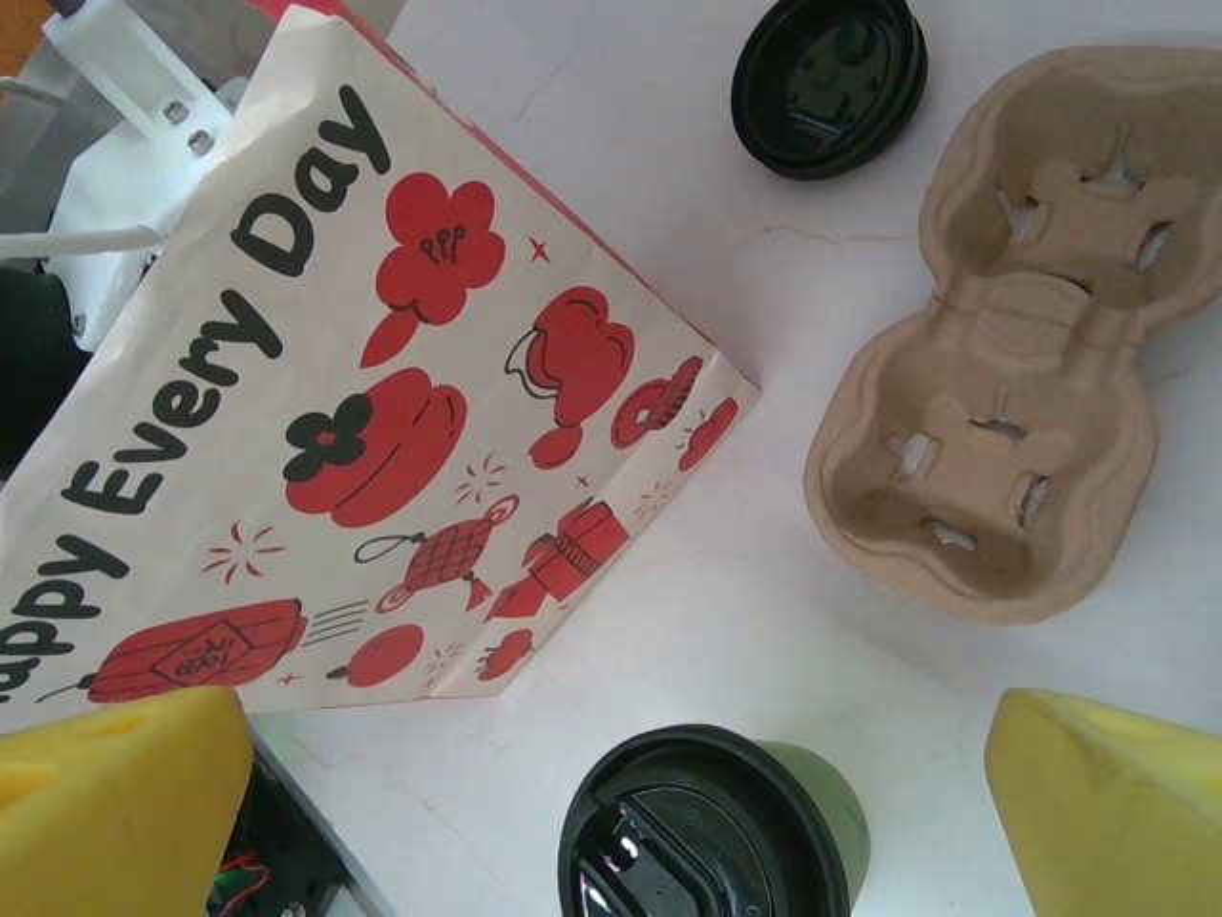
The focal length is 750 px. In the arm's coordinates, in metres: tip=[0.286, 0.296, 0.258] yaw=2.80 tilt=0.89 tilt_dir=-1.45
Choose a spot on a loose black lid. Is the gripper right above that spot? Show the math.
Loose black lid: at (827, 81)
Going straight down, the gripper lands at: (913, 705)
Gap right in the picture ≈ -0.005 m
Gap up in the picture ≈ 0.288 m
Picture right, in the arm's axes = (cos(yaw), sin(yaw)) = (cos(2.80), sin(2.80)) = (-0.942, 0.335)
Picture up, in the arm's axes = (-sin(yaw), cos(yaw)) = (-0.335, -0.942)
Move = gap right × picture right + gap up × picture up = -0.005 × (-0.942, 0.335) + 0.288 × (-0.335, -0.942) = (-0.092, -0.273) m
Target = tip + move = (0.286, 0.296) + (-0.092, -0.273) = (0.194, 0.023) m
Length of the move = √((-0.092)² + (-0.273)²) = 0.288 m
Lined up (within 0.02 m)? 0.288 ≥ 0.02, so no
